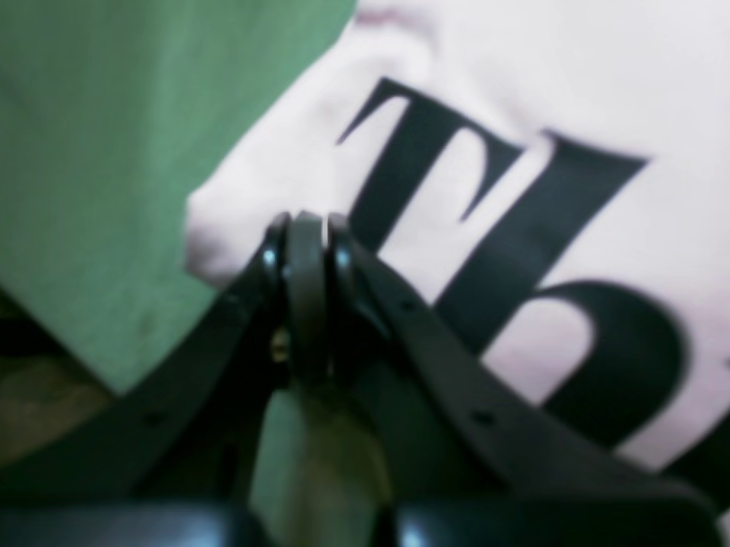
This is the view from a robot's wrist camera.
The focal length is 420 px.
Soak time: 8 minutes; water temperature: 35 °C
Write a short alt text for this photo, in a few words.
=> Dark gripper at printed white cloth on green surface
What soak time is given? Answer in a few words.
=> 8 minutes
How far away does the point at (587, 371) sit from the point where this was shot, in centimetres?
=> 12.9 centimetres
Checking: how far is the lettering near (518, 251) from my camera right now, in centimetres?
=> 13.6 centimetres
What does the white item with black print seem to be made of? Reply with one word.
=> Fabric
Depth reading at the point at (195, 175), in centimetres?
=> 15.0 centimetres
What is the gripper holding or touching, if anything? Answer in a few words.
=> A white cloth with black print
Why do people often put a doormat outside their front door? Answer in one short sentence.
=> It lets people wipe dirt off their shoes before going inside.
